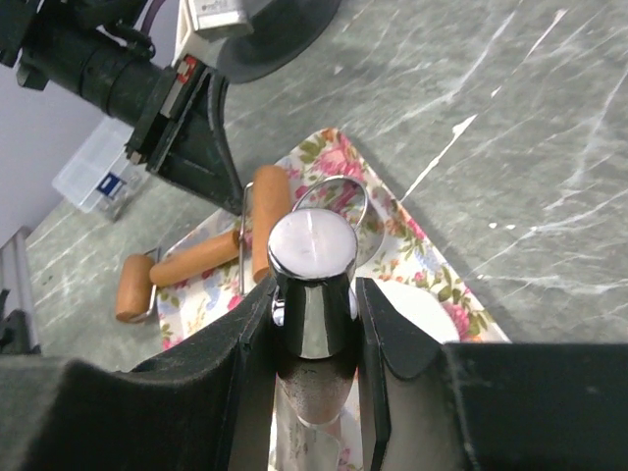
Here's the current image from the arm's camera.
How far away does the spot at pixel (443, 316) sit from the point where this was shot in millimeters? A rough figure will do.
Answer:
242 millimetres
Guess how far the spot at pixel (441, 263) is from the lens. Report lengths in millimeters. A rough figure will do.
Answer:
253 millimetres
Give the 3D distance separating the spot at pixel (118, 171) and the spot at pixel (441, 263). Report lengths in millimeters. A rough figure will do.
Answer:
412 millimetres
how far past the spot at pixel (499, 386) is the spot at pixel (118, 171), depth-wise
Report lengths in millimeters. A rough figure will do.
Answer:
481 millimetres
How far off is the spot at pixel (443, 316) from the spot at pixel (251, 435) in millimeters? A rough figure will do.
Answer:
174 millimetres
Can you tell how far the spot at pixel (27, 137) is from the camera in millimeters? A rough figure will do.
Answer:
628 millimetres
